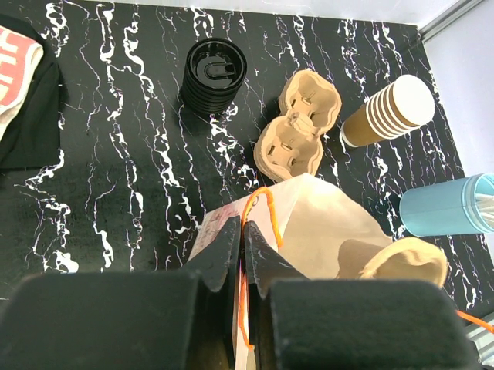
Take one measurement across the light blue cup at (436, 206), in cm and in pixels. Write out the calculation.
Physical span ≈ 15.0 cm
Opposite edges: (399, 208), (476, 204)
Apparent span = √((476 − 399)² + (208 − 204)²) = 77 px
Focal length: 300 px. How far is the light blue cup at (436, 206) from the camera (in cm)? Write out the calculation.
Depth = focal length × physical span ÷ apparent span = 300 × 15.0 ÷ 77 = 58.4 cm
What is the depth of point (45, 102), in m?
0.415
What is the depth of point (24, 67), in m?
0.400
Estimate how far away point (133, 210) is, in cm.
45.1
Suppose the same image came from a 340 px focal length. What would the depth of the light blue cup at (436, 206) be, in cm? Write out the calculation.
Depth = focal length × physical span ÷ apparent span = 340 × 15.0 ÷ 77 = 66.2 cm
